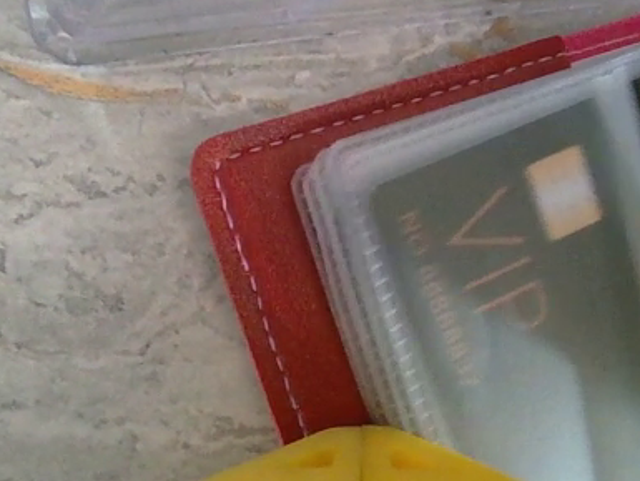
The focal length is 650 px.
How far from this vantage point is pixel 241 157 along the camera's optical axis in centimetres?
9.0

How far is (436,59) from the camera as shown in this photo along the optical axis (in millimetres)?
98

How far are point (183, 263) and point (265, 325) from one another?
0.014 m

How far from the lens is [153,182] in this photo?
9.1 cm

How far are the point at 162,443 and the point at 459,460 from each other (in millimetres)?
42

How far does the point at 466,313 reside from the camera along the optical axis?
0.283 ft

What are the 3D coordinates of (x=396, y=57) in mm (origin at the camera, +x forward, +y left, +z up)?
(97, -11, 27)

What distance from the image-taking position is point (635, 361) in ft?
0.299

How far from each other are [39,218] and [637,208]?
0.083 meters

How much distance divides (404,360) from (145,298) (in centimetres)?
3.6

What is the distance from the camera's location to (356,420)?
9.2cm

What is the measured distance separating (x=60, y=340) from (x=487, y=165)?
6.2 cm

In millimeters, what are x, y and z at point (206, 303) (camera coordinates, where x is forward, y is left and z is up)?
(93, 16, -9)

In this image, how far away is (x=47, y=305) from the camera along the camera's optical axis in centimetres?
8.9

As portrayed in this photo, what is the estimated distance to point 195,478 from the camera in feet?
0.310

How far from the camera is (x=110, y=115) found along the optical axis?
0.089 m

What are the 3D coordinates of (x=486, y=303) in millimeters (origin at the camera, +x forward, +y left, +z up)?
(87, -22, -8)
